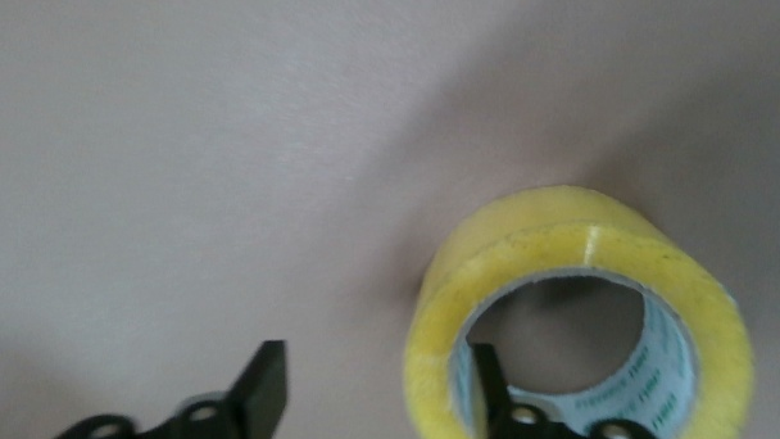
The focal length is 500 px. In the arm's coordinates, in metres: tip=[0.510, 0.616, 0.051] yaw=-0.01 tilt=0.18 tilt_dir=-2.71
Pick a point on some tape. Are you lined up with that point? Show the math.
Tape: pixel (683, 384)
Where the gripper would land: (411, 293)
Error right in the picture ≈ 0.102 m
Error up in the picture ≈ -0.011 m
Picture right, in the arm's axes = (cos(yaw), sin(yaw)) = (cos(-0.01), sin(-0.01)) = (1.000, -0.010)
Picture up, in the arm's axes = (-sin(yaw), cos(yaw)) = (0.010, 1.000)
Move = error right × picture right + error up × picture up = 0.102 × (1.000, -0.010) + (-0.011) × (0.010, 1.000) = (0.102, -0.012) m
Target = tip + move = (0.510, 0.616) + (0.102, -0.012) = (0.612, 0.604) m
Length of the move = √(0.102² + (-0.012)²) = 0.103 m
Lined up (within 0.02 m)? 0.103 ≥ 0.02, so no
